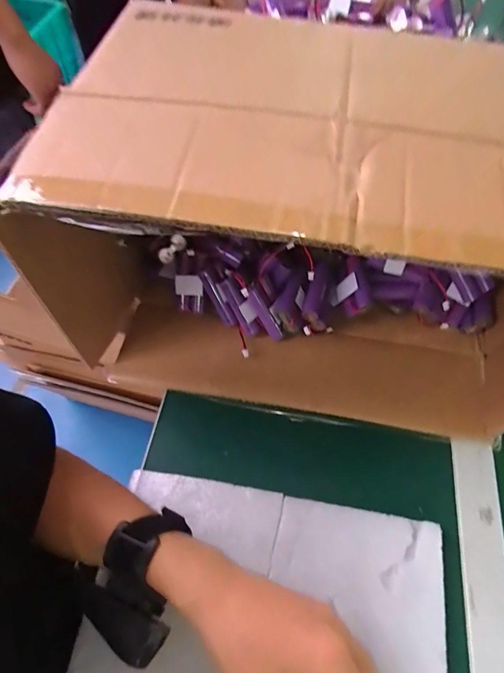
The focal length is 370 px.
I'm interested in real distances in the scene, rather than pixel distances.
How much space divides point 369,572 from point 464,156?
30.7 cm

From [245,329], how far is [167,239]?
0.392ft

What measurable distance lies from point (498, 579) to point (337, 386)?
229 mm

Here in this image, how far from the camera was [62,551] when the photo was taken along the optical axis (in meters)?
0.259

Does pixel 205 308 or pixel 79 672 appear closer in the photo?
pixel 79 672

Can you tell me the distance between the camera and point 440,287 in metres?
0.414

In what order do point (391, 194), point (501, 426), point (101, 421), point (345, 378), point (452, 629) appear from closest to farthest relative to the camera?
point (391, 194)
point (452, 629)
point (501, 426)
point (345, 378)
point (101, 421)

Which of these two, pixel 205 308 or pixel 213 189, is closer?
pixel 213 189

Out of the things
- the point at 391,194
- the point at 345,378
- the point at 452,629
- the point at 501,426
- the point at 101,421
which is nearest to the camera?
the point at 391,194

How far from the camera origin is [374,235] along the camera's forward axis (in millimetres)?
214

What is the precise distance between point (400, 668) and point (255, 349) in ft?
0.994

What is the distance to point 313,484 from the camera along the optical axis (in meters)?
0.350

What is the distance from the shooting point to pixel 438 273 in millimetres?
420

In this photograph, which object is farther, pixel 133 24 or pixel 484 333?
pixel 484 333

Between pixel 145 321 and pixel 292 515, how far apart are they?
270mm

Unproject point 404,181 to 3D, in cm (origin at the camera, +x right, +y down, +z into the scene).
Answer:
(9.0, -8.8, 23.4)

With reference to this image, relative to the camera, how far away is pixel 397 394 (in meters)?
0.425

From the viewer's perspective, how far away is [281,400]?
1.288 feet

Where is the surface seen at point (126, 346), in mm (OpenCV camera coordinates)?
(-139, 15, 422)

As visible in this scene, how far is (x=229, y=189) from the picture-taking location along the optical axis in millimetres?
308

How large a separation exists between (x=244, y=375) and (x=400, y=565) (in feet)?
0.739

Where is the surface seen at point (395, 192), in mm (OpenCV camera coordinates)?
(83, -80, 229)

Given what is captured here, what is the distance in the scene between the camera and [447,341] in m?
0.433
